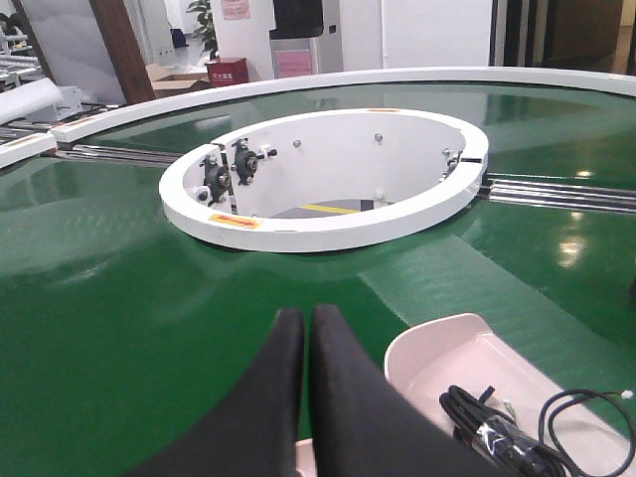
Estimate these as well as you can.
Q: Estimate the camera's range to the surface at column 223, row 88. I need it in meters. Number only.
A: 1.660
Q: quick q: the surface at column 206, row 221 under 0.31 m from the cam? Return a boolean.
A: false
